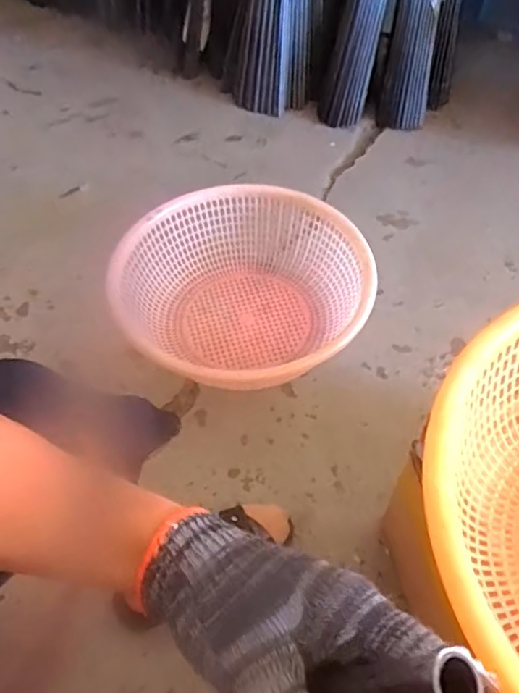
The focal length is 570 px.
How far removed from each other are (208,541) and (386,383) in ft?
2.314

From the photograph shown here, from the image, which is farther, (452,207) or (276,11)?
(276,11)

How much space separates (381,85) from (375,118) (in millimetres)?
72

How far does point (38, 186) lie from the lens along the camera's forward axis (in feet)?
4.000

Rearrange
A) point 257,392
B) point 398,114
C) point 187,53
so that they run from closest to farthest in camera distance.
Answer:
point 257,392 < point 398,114 < point 187,53

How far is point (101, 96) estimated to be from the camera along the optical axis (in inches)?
53.70

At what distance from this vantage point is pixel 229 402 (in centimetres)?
90.1

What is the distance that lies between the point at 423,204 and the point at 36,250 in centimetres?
76.5

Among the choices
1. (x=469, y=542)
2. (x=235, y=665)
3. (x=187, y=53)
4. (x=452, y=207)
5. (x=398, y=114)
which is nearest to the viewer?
(x=235, y=665)

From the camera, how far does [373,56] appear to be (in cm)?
130.5

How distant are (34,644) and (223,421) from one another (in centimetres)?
38.0

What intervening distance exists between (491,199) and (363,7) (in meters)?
0.498

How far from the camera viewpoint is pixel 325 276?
3.327 ft

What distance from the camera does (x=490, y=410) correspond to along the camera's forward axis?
479 millimetres

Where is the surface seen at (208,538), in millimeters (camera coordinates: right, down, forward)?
(-22, 84, 245)

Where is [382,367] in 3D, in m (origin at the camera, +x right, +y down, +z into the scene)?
(0.203, 0.037, 0.924)

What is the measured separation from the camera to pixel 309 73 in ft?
4.346

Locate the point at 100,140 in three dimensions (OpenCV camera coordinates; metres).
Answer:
(-0.337, -0.438, 1.285)

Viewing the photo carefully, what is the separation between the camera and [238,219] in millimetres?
1042

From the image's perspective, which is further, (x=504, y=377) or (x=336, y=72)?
(x=336, y=72)

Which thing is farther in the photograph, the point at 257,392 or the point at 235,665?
the point at 257,392

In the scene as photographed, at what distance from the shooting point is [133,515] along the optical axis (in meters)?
0.263

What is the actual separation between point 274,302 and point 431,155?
541 mm
